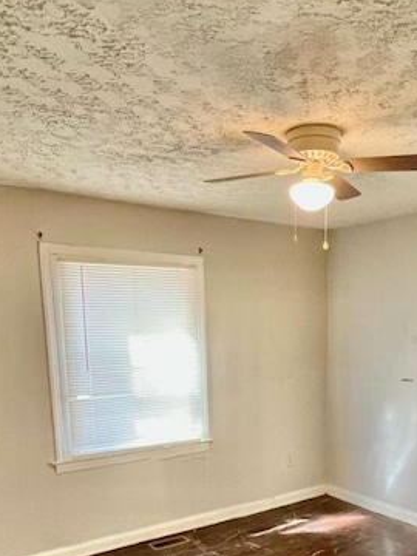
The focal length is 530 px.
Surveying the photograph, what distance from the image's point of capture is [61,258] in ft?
12.1

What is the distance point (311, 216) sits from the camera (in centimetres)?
430

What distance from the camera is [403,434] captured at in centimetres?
394

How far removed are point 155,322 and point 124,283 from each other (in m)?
0.34

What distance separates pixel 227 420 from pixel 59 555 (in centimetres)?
158

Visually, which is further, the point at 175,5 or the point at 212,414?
the point at 212,414

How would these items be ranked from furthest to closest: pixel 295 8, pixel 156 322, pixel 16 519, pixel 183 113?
1. pixel 156 322
2. pixel 16 519
3. pixel 183 113
4. pixel 295 8

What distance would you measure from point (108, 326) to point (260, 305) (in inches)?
50.8

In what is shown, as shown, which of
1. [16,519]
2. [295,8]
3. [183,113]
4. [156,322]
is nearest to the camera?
[295,8]

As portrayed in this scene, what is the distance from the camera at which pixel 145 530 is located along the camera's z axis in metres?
3.74

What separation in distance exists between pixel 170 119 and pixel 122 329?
1.76 m

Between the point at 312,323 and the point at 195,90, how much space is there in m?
2.94

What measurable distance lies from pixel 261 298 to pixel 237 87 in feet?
8.26

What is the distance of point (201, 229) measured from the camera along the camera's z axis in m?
4.23

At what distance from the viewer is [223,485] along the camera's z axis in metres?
4.13

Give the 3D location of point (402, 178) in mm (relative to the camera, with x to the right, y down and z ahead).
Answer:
(1101, -524, 3088)

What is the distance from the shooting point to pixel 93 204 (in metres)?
3.85

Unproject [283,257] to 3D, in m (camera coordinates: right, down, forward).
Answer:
(0.65, -0.13, 4.61)

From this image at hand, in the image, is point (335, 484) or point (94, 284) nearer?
point (94, 284)

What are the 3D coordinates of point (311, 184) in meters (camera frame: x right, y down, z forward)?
(0.44, -0.35, 2.33)

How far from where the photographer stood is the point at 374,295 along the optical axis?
4334 millimetres

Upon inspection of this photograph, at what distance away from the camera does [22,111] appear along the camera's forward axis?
2449 mm

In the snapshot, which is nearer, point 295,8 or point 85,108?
point 295,8
